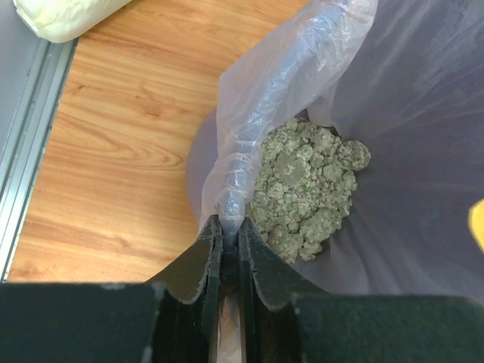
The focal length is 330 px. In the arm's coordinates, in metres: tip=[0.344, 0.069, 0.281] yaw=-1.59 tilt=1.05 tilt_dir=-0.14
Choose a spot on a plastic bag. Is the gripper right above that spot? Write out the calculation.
Plastic bag: pixel (439, 94)
Going straight down, the gripper lands at: (184, 230)
Error right in the image ≈ 0.208 m
Error up in the image ≈ 0.121 m
Image right, in the arm's axes = (cos(yaw), sin(yaw)) = (cos(-1.59), sin(-1.59)) = (-0.019, -1.000)
Image up, in the arm's axes = (-sin(yaw), cos(yaw)) = (1.000, -0.019)
Move = error right · image right + error up · image up = 0.208 · (-0.019, -1.000) + 0.121 · (1.000, -0.019) = (0.117, -0.210) m
Target = tip + move = (0.344, 0.069) + (0.117, -0.210) = (0.461, -0.141) m
Length of the move = √(0.117² + (-0.210)²) = 0.240 m
Lined up (within 0.02 m)? 0.240 ≥ 0.02, so no
